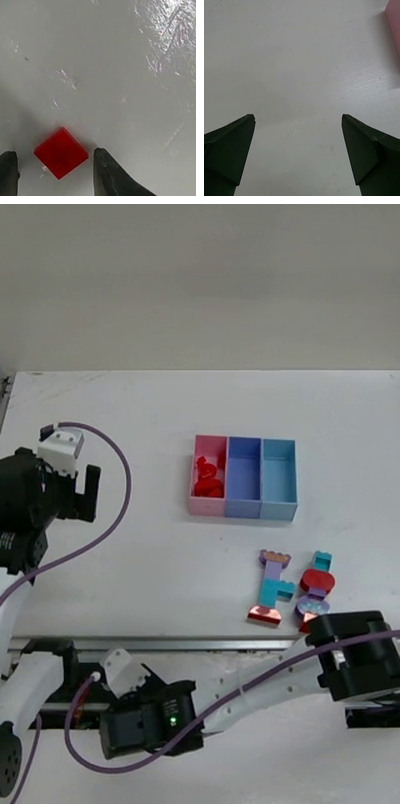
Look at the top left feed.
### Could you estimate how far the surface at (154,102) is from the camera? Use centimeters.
15.2

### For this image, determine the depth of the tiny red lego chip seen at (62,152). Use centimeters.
15.0

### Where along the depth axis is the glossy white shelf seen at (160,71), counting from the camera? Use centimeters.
14.9

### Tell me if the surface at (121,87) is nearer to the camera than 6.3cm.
No

